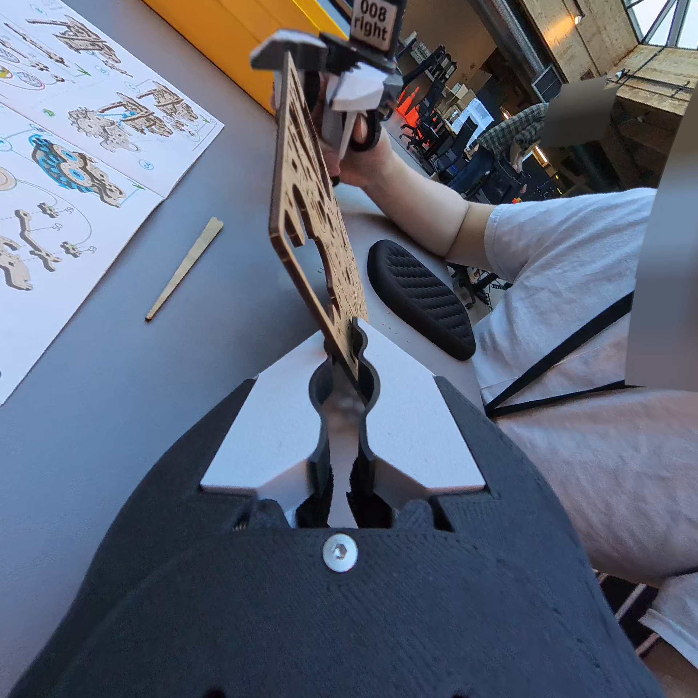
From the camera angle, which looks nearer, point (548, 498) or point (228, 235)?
point (548, 498)

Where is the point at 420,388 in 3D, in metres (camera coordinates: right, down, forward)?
(0.022, 0.012, 0.091)

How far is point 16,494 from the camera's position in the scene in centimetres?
9.4

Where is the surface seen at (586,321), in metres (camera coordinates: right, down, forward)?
(0.253, -0.029, 0.312)

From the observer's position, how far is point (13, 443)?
0.325ft

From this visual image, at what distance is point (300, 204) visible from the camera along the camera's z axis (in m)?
0.105

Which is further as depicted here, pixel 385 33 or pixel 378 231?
pixel 378 231

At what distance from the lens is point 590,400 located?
286mm

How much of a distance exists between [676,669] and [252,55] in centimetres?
48.8

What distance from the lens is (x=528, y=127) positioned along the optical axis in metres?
2.499

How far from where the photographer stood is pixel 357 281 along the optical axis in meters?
0.202

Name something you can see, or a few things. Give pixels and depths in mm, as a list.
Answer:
- grey table (113,377): 126 mm
- laser-cut wooden parts sheet (313,211): 116 mm

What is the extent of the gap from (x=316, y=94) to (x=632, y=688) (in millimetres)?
352

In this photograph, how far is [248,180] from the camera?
269 mm

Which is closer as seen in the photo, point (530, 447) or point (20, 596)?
point (20, 596)

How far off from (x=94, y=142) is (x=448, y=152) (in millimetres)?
4828

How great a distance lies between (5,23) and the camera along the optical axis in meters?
0.182

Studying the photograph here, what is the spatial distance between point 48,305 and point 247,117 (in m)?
0.320
